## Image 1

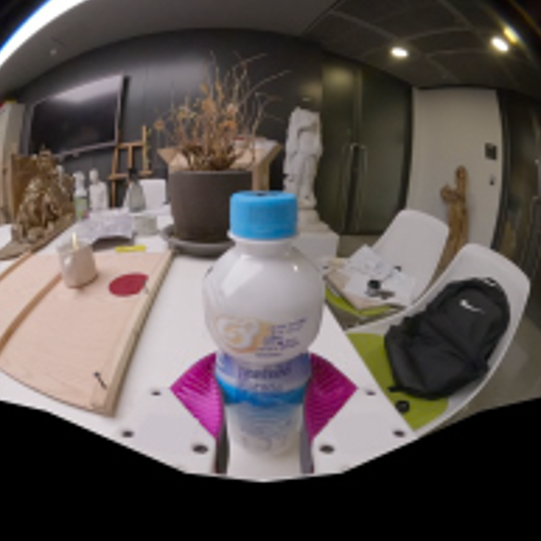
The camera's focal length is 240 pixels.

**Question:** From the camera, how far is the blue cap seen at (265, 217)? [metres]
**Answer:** 0.08 m

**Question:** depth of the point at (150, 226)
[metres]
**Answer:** 0.70 m

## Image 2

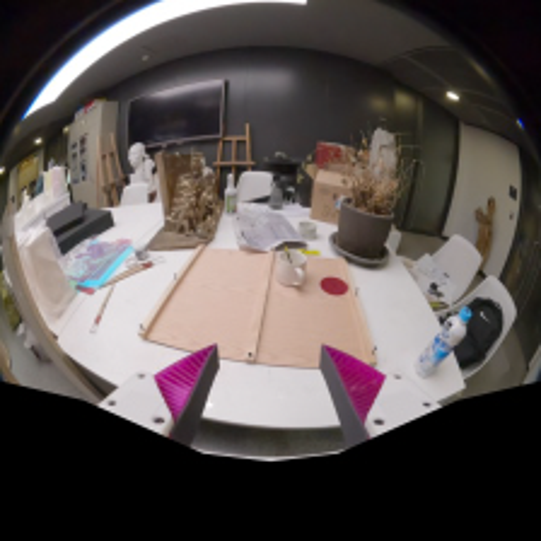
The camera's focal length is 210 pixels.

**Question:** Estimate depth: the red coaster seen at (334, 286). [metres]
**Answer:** 0.65 m

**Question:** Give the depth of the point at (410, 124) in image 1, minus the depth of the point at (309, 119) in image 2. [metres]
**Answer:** 0.80 m

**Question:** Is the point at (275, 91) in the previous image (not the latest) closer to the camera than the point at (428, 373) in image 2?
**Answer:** no

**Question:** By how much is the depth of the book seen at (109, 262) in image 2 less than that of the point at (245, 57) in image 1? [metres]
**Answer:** 1.30 m

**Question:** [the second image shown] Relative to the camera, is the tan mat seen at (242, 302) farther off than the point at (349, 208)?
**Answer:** no

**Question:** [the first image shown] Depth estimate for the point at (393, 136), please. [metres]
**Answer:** 2.96 m

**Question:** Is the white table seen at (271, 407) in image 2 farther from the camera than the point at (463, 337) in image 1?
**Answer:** no

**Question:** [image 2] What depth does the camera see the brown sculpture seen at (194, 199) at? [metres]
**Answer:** 0.78 m

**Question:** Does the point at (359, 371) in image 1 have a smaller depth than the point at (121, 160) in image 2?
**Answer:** yes

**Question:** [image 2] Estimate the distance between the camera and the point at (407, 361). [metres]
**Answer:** 0.41 m

